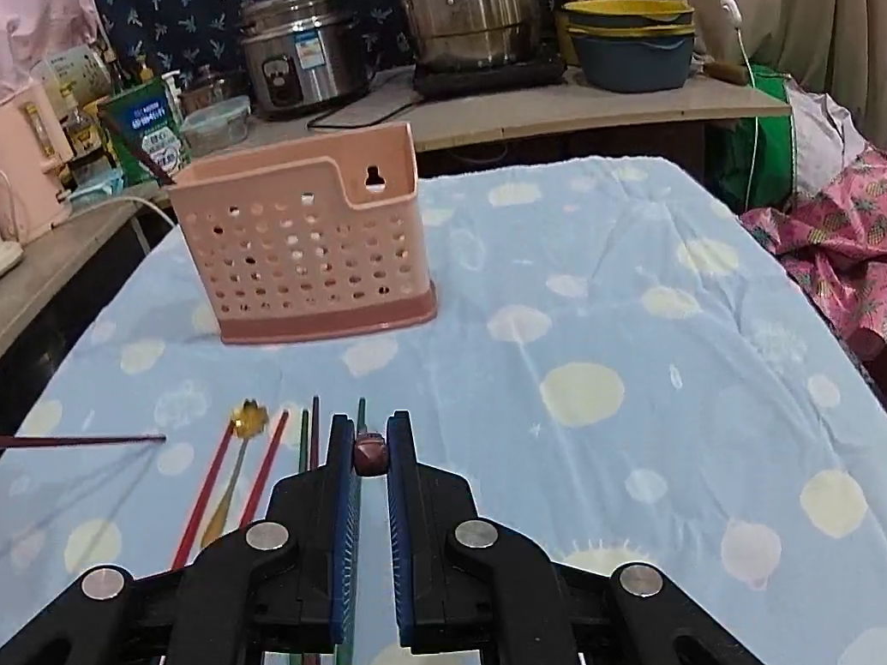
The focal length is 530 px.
sensor-to-blue spotted cloth at [171, 8] distance	118 centimeters
the pink perforated holder at [305, 237] width across	18 centimeters
3D distance between the pink perforated holder at [305, 237] and the blue spotted cloth at [171, 8]	119 centimeters
depth at the pink perforated holder at [305, 237]	38 centimeters
